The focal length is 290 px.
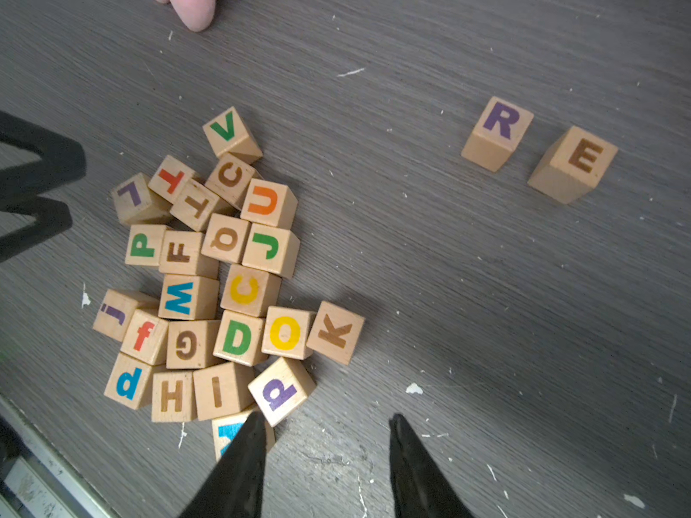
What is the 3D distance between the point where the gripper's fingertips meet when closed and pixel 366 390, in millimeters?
113

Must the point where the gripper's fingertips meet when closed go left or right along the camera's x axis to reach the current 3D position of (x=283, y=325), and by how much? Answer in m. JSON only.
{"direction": "left", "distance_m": 0.040}

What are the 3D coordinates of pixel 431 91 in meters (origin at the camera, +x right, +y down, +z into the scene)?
(0.068, -0.125, 0.233)

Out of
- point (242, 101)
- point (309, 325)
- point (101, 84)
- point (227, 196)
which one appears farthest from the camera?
point (101, 84)

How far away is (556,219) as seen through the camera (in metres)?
0.204

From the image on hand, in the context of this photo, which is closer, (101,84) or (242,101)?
(242,101)

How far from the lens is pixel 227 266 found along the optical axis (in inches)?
9.08

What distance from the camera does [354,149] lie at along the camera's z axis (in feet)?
0.768

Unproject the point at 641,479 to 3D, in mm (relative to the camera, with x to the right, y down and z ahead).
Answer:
(174, 121, 172)

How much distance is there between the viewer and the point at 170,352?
0.197 m

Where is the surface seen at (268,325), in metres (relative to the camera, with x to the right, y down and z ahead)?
(-0.050, 0.041, 0.189)

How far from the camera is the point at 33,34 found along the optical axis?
31.8cm

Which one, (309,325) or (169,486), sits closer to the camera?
(309,325)

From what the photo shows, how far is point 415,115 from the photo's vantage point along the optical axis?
23.1 centimetres

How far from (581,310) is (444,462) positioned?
0.128 meters

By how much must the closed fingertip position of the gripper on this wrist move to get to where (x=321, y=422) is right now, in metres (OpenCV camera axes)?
(-0.016, 0.056, 0.108)

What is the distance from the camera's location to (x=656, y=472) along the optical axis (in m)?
0.172

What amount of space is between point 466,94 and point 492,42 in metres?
0.046

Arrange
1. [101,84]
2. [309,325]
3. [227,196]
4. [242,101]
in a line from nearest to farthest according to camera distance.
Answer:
[309,325] < [227,196] < [242,101] < [101,84]

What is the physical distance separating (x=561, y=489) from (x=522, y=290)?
0.113 meters

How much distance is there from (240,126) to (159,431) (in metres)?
0.226

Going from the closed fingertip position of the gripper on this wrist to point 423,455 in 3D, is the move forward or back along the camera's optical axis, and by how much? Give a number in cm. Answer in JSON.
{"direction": "back", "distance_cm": 2.1}

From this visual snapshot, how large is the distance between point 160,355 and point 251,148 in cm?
15.7

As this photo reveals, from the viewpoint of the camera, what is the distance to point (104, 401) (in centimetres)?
23.2

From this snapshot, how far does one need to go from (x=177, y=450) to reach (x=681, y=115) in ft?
1.385

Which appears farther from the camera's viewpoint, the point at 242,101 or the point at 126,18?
the point at 126,18

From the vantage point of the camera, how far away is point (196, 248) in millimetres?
206
